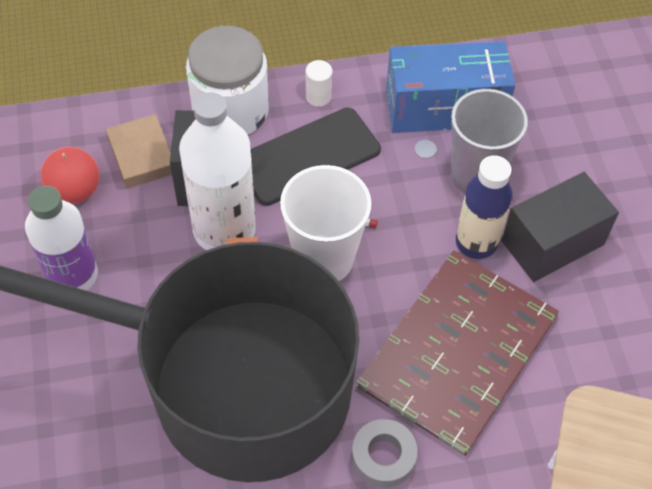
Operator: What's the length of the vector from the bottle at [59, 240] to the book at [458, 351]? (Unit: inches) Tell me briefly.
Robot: About 16.0 in, straight-line.
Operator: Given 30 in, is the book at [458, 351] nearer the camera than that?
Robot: no
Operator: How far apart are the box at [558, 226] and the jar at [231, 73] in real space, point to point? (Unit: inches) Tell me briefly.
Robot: Somewhere around 14.9 in.
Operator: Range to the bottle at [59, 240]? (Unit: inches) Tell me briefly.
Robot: 41.0 in, roughly.
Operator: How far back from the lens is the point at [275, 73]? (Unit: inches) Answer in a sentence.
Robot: It's 50.7 in away.
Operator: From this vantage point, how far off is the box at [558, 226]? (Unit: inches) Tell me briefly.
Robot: Maybe 43.4 in.
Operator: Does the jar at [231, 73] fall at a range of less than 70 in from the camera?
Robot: yes
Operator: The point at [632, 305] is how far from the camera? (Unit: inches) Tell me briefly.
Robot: 44.6 in, roughly.
